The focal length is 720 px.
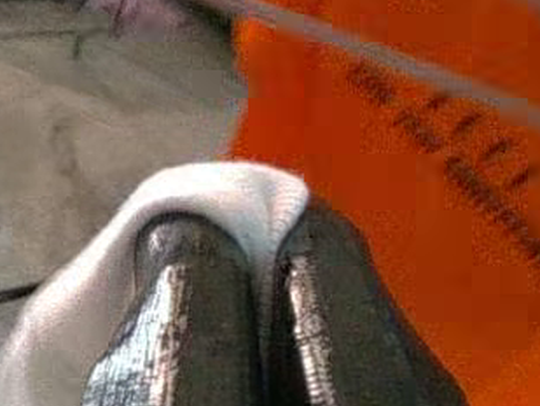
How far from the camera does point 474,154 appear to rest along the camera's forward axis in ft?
1.75

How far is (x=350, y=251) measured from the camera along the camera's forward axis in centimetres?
7.9

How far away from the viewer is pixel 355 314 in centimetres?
7.0

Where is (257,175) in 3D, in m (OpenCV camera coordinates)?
(-0.002, -0.003, 0.089)

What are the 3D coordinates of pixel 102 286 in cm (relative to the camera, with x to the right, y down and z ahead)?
(-2.4, 1.2, 9.8)

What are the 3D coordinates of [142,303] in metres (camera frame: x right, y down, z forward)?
(-0.014, 0.011, 0.076)

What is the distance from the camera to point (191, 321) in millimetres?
70

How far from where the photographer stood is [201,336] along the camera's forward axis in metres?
0.07

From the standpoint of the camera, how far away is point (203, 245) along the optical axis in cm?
8.0

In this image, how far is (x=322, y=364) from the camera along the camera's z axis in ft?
0.22

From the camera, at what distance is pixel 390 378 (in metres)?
0.07

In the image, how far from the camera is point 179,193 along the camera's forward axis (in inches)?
3.46
